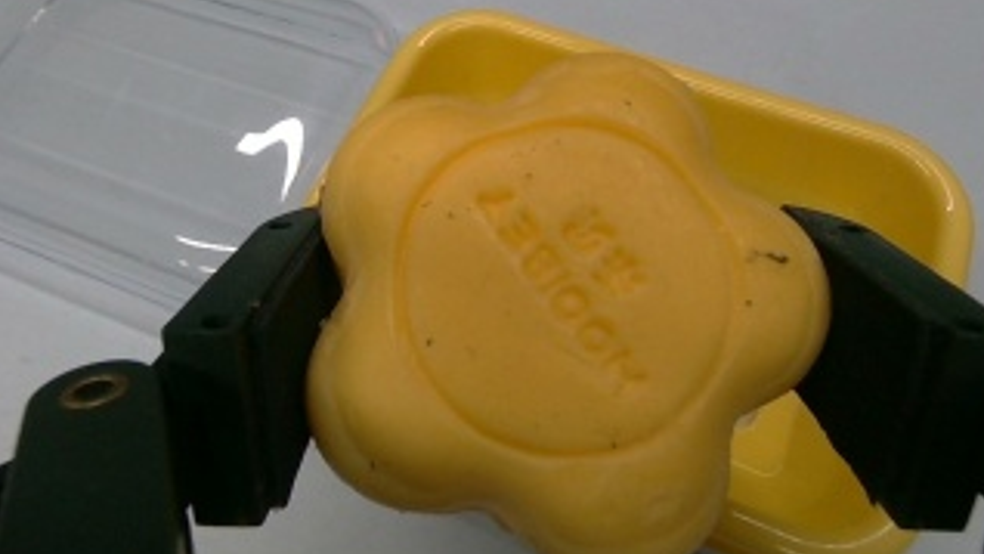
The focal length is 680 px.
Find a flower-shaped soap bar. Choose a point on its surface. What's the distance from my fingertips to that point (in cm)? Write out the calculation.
Where the fingertips would meet: at (550, 264), depth ~ 11.2 cm
Flower-shaped soap bar: at (583, 311), depth ~ 6.7 cm
Ahead = object depth - fingertip depth = 6.7 - 11.2 = -4.5 cm
Right of the fingertips ~ 0.0 cm
Down from the fingertips ~ 0.2 cm
Distance = sqrt(ahead**2 + right**2 + down**2) = sqrt((-4.5)**2 + 0.0**2 + 0.2**2) = 4.5 cm
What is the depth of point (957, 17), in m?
0.199
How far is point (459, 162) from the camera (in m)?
0.071
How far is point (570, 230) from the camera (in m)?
0.068
